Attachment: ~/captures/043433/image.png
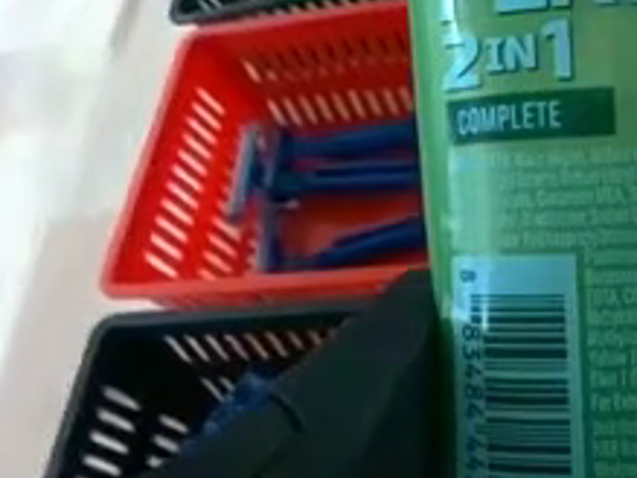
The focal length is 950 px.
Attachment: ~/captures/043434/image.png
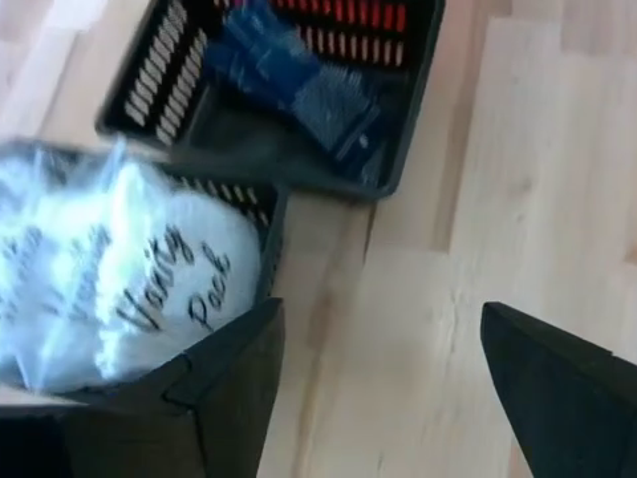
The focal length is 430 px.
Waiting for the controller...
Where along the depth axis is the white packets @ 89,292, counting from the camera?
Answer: Around 18.1 cm
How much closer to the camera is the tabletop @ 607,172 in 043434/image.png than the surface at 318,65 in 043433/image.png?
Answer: 13.9 cm
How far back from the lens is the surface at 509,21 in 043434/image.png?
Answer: Around 25.8 cm
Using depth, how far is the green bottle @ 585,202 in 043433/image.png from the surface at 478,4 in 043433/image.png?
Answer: Around 2.1 cm
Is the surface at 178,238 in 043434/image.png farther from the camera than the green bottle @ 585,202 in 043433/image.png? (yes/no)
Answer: Yes
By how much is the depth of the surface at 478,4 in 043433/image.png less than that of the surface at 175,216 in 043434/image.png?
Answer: 10.1 cm
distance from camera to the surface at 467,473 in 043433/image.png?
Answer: Around 8.8 cm
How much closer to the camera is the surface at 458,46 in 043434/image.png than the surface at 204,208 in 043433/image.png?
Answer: 10.0 cm
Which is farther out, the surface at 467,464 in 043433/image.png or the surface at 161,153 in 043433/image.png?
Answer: The surface at 161,153 in 043433/image.png
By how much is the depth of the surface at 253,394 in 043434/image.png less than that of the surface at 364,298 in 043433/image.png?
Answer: 19.3 cm
